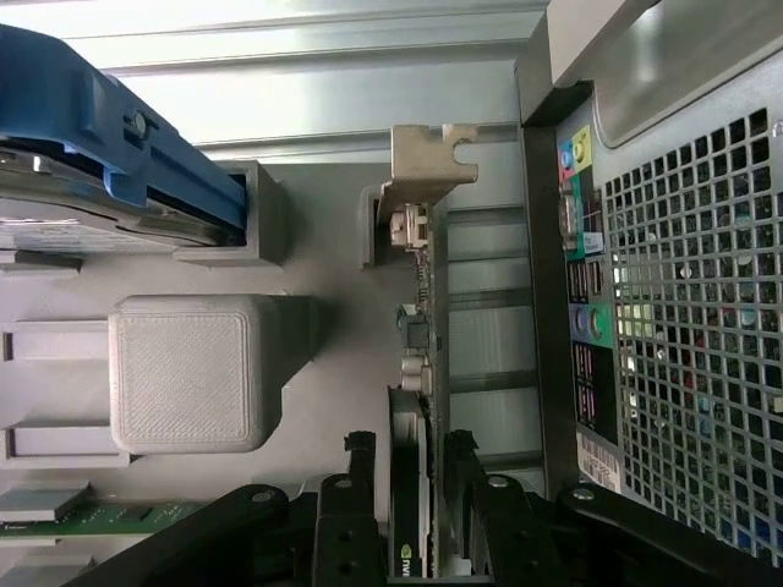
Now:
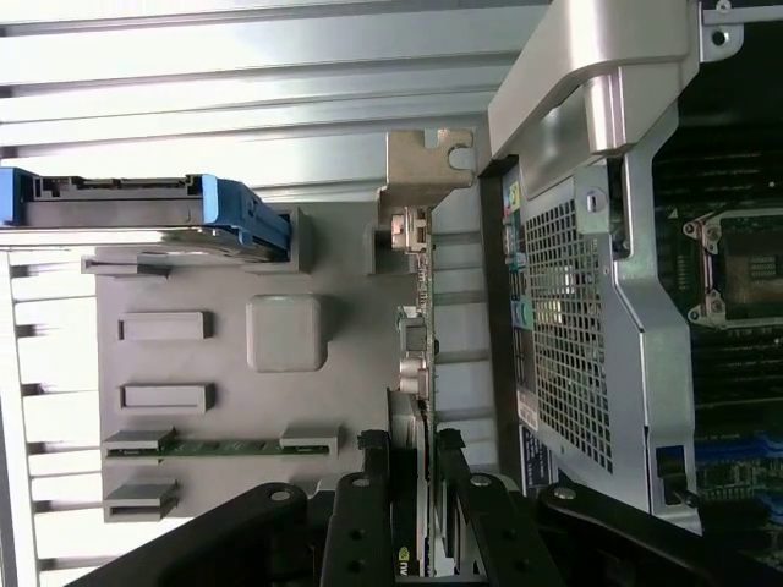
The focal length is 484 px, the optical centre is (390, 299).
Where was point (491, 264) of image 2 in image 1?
[538, 253]
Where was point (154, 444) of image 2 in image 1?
[51, 515]
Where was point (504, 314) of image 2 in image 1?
[558, 324]
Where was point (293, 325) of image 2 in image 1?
[202, 361]
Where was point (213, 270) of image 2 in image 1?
[144, 261]
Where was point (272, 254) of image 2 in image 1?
[220, 235]
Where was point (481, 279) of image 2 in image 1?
[524, 273]
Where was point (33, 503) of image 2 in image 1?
out of view
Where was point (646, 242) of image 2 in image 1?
out of view
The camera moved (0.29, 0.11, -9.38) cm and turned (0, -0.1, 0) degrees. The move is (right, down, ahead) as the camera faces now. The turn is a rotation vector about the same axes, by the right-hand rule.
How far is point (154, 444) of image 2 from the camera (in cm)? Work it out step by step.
Same point in image 1: (51, 515)
Lens distortion: small
Corrected for the turn = (51, 515) rotated by (0, 0.1, 0) degrees = (52, 515)
Parallax in x = 52 - 154 = -102 px
Pixels from centre = 52 - 390 = -338 px
Depth = (focal length * move right - pixels from centre * move ahead) / parallax = (484 * 0.29 - (-338) * (-9.38)) / (-102) = (140.36 - 3170.44) / (-102) = -3030.08 / (-102) = 29.7 cm
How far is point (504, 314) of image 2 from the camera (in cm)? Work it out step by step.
Same point in image 1: (558, 324)
Lens distortion: small
Corrected for the turn = (558, 324) rotated by (0, 0.1, 0) degrees = (559, 324)
Parallax in x = 559 - 504 = 55 px
Pixels from centre = 559 - 390 = 169 px
Depth = (focal length * move right - pixels from centre * move ahead) / parallax = (484 * 0.29 - 169 * (-9.38)) / 55 = (140.36 - (-1585.22)) / 55 = 1725.58 / 55 = 31.4 cm
